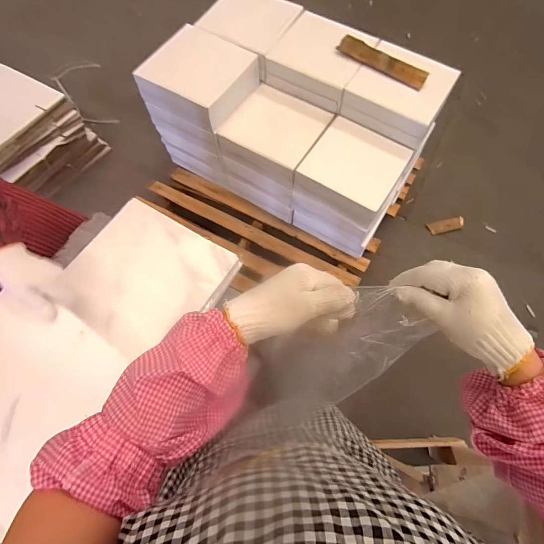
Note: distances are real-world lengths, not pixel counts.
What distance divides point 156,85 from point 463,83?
1.817 m

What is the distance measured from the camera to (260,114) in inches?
51.00

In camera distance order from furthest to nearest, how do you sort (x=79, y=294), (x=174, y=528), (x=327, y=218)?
(x=327, y=218)
(x=79, y=294)
(x=174, y=528)

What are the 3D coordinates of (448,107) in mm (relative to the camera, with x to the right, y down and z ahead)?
(967, -892, 1771)

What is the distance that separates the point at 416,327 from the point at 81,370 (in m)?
0.554

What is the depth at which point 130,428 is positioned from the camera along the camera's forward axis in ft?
1.005

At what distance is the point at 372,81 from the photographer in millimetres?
1212

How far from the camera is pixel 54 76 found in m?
2.097

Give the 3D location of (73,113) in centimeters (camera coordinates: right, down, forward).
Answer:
(-86.1, -69.6, 157.2)

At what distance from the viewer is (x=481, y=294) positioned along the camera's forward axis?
300mm

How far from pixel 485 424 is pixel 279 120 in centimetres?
123.7

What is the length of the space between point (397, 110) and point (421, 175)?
0.624 m

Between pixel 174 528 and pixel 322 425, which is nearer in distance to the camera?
pixel 174 528

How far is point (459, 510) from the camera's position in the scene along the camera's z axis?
454 millimetres

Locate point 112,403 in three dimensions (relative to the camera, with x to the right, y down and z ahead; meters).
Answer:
(-0.148, 0.124, 0.324)

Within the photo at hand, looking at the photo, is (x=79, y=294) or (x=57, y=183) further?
(x=57, y=183)

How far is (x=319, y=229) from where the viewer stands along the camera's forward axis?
1.366 m

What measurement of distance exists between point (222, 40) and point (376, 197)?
81.4 centimetres

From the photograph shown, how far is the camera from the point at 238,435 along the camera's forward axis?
531 millimetres

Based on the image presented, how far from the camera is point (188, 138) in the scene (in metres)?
1.374

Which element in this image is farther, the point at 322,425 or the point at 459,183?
the point at 459,183

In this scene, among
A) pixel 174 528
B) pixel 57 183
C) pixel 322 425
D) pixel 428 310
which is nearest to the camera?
pixel 174 528

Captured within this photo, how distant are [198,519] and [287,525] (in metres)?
0.064
